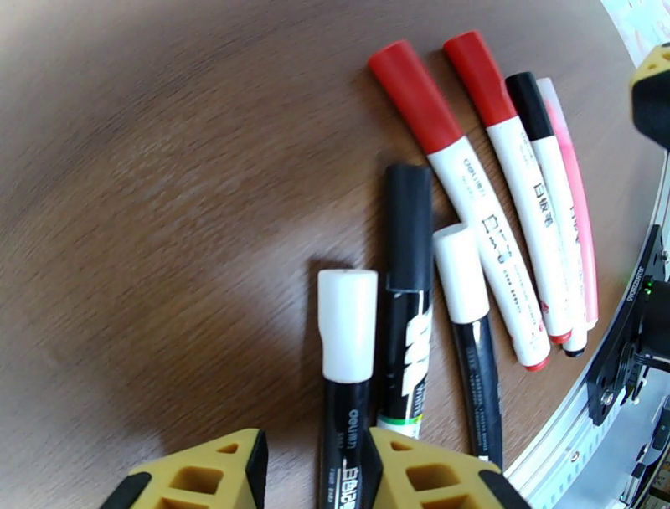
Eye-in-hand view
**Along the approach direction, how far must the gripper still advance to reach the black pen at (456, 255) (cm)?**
About 3.9 cm

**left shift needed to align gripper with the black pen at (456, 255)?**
No

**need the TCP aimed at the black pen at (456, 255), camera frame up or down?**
Up

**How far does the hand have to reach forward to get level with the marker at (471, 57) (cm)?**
About 7.0 cm

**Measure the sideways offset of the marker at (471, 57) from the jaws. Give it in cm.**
5.5 cm to the right

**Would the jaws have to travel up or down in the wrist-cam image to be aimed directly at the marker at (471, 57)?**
Up

